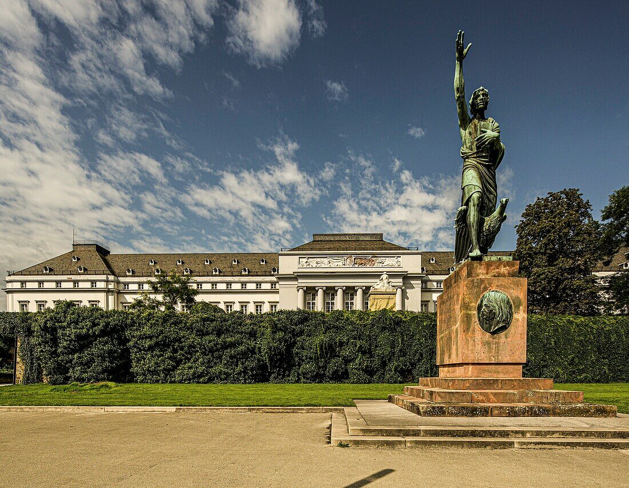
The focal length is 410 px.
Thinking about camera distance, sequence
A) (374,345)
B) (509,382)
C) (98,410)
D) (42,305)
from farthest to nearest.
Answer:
1. (42,305)
2. (374,345)
3. (98,410)
4. (509,382)

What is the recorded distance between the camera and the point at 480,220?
9414 millimetres

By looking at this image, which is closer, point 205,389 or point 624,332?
point 205,389

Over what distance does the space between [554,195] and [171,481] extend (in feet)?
134

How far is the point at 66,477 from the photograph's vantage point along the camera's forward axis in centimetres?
554

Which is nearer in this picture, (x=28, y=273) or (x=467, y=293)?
(x=467, y=293)

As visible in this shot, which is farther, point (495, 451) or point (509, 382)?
point (509, 382)

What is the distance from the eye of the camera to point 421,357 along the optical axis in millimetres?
23250

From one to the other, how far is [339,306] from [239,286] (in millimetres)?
19392

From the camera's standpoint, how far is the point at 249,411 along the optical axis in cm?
1198

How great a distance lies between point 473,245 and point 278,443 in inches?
230

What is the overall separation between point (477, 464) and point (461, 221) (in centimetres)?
578

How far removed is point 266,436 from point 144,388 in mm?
13573

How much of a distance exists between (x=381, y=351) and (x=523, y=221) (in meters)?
23.4

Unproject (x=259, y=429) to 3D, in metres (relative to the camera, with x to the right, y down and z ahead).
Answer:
(-1.20, 4.07, 9.03)

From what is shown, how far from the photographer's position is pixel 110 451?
6984 millimetres

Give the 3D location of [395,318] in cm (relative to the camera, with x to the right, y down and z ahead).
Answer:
(477, 438, 2402)

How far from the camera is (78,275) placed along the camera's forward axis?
237ft

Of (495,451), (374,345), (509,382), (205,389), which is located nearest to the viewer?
(495,451)

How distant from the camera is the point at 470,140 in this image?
9844 millimetres

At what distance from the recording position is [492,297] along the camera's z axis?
839 centimetres

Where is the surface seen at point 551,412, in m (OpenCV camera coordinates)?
(4.23, 3.00, 7.34)

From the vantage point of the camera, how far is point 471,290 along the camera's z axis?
8523 mm
